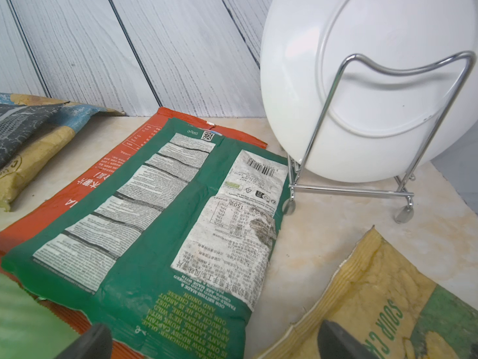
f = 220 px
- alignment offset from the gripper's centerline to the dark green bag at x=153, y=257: 0.050 m left / 0.026 m down
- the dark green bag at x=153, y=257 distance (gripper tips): 0.092 m
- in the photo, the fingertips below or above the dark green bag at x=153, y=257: below
